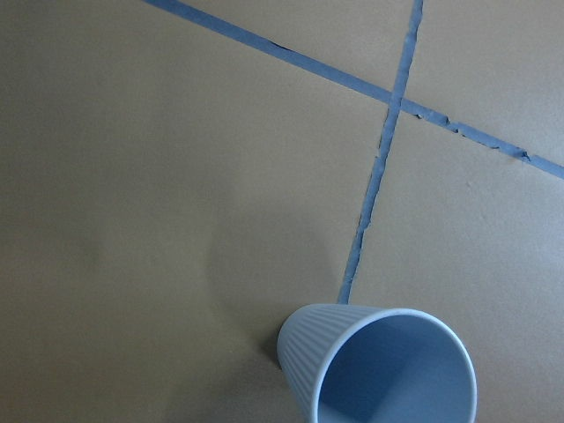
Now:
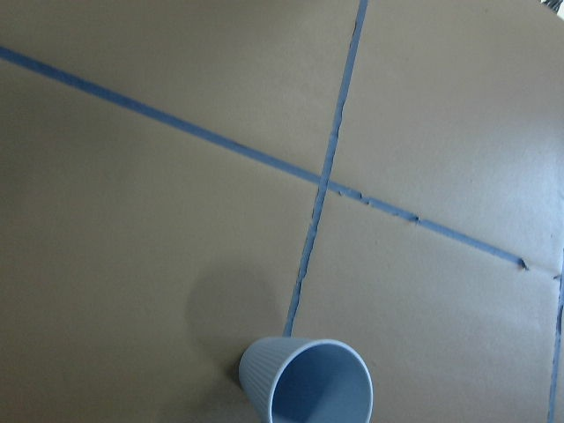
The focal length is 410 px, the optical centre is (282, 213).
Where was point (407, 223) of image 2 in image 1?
[511, 160]
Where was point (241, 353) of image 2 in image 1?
[280, 323]
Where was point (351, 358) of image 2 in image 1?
[441, 335]
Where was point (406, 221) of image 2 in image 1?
[510, 157]
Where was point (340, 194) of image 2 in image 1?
[418, 117]
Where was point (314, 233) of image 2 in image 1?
[381, 169]
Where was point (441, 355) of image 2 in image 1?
[554, 339]
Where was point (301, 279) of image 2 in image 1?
[363, 230]
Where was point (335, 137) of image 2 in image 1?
[412, 39]
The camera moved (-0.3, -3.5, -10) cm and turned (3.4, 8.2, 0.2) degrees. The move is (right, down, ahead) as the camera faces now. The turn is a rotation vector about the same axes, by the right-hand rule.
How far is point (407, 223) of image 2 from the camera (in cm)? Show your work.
In image 1: (511, 160)
Lens distortion: small
With the camera's turn undone = (511, 160) rotated by (-3.4, -8.2, -0.2) degrees = (438, 187)
Shift in y = 187 - 223 = -36 px
Pixels from centre = 187 - 213 = -26 px
Depth = (focal length · move down - pixels from centre · move ahead) / shift = (410 · (-3.5) - (-26) · (-10)) / (-36) = (-1435 - 260) / (-36) = -1695 / (-36) = 47.1 cm
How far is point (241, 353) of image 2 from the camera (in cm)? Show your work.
In image 1: (280, 323)
Lens distortion: small
With the camera's turn undone = (280, 323) rotated by (-3.4, -8.2, -0.2) degrees = (221, 351)
Shift in x = 221 - 241 = -20 px
Pixels from centre = 221 - 282 = -61 px
Depth = (focal length · move right - pixels from centre · move ahead) / shift = (410 · (-0.3) - (-61) · (-10)) / (-20) = (-123 - 610) / (-20) = -733 / (-20) = 36.6 cm
